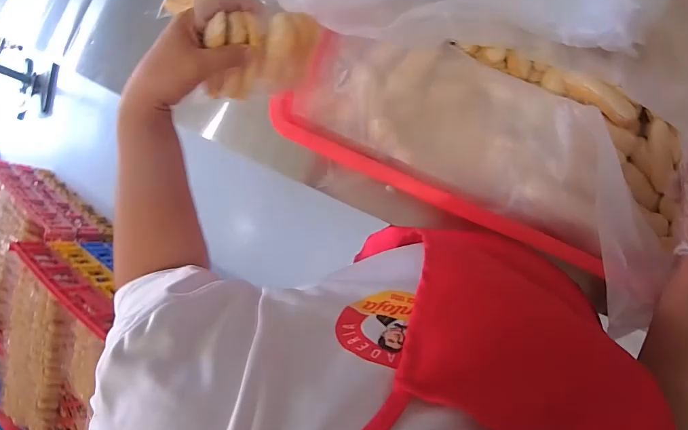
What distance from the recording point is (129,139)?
31.6 cm

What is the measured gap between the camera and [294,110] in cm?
46.8

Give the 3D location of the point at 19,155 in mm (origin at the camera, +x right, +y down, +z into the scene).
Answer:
(-1818, -270, 1789)

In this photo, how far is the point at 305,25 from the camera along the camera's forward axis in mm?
312

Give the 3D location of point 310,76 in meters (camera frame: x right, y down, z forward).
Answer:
(-0.038, -0.157, 0.455)

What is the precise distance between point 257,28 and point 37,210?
1.394 metres

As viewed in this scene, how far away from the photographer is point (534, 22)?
0.402 m

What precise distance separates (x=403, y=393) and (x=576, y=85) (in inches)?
15.25

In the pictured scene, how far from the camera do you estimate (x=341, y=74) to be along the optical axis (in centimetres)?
44.9

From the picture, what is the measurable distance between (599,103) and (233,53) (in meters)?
0.381

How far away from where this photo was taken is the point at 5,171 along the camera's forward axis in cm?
130.6

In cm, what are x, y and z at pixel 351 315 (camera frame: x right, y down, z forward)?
(0.4, 5.9, 23.9)

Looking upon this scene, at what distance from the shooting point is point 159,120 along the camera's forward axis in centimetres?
32.1

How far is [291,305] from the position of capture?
231 mm

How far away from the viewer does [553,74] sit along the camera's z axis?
416 millimetres
